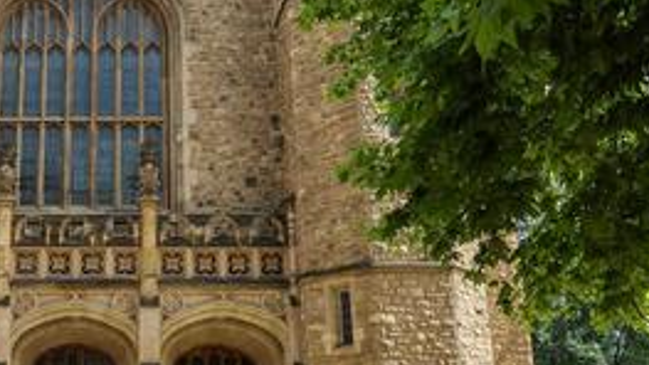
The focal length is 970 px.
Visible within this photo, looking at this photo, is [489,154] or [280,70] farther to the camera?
[280,70]

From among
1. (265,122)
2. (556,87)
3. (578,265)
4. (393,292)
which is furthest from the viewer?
(265,122)

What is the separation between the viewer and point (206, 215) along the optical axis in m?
18.1

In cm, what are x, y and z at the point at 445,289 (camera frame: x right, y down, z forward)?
(186, 169, 1646)

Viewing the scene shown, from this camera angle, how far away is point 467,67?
6.92 m

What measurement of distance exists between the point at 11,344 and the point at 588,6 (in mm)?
13314

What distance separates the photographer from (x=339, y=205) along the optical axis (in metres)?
16.9

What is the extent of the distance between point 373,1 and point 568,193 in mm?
2504

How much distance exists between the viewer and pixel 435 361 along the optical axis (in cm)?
1613

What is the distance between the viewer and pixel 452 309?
16.4 metres

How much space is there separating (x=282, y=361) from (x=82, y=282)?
3756 millimetres

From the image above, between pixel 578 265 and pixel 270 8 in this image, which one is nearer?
pixel 578 265

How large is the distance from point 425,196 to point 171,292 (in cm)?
1022

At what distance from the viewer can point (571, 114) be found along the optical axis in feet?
21.0

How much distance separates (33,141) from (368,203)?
7.21 m

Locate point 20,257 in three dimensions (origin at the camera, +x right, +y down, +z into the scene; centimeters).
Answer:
(-540, 138, 1686)

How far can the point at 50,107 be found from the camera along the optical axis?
64.2ft

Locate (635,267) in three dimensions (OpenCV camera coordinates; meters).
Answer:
(2.48, 0.67, 8.68)

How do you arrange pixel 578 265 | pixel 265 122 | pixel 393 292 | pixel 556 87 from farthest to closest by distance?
1. pixel 265 122
2. pixel 393 292
3. pixel 578 265
4. pixel 556 87

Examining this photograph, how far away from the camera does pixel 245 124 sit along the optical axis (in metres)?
19.5

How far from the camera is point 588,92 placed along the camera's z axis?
637 centimetres

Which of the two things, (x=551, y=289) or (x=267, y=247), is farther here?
(x=267, y=247)

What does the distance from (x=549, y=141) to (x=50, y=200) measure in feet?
44.1
